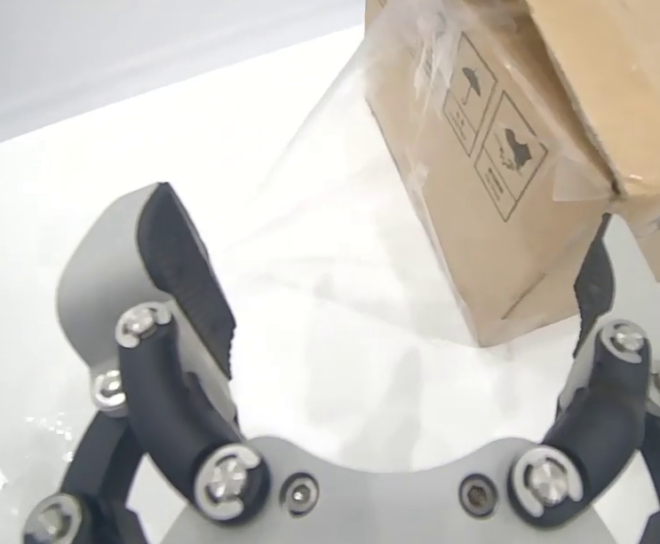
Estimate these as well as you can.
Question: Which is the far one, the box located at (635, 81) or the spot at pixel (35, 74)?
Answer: The spot at pixel (35, 74)

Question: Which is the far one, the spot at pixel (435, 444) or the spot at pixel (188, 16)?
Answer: The spot at pixel (188, 16)

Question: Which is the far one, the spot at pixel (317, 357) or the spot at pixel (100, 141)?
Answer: The spot at pixel (100, 141)

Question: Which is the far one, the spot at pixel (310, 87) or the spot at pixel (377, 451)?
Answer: The spot at pixel (310, 87)

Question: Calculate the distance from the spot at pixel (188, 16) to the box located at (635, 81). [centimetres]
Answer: 162.8 cm

